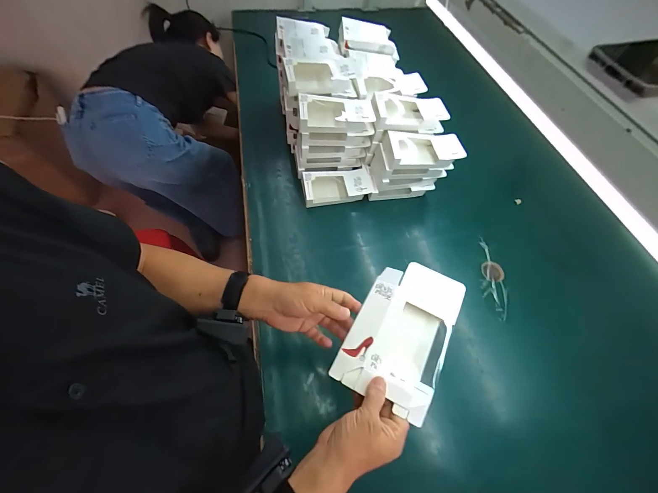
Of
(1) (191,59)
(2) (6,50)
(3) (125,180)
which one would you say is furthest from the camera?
(2) (6,50)

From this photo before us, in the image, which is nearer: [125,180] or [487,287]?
[487,287]

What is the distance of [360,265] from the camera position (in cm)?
71.3

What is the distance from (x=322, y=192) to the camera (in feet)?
2.653

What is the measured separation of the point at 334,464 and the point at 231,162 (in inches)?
43.37

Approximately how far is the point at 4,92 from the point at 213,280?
1.926 m

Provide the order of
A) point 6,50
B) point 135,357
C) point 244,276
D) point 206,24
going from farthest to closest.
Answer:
point 6,50 → point 206,24 → point 244,276 → point 135,357

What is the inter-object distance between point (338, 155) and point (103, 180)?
748 mm

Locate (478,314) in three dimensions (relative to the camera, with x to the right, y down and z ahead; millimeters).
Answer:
(350, 159, 661)

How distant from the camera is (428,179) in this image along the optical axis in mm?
791

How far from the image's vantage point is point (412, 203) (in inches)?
33.22

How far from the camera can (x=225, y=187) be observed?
3.713 ft

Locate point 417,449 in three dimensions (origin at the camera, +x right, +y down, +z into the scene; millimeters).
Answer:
(165, 378, 527)

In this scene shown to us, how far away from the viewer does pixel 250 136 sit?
4.756 feet

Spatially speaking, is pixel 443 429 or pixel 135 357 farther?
pixel 443 429

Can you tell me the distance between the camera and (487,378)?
1.986 ft

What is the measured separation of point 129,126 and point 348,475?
95.1 centimetres

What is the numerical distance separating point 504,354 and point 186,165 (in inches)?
41.48

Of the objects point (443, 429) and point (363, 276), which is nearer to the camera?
point (443, 429)

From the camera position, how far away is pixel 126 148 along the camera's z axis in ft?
2.669

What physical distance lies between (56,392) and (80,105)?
0.955 meters

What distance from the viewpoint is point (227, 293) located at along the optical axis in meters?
0.409

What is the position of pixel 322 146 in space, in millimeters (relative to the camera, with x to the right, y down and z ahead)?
(-16, -265, 751)
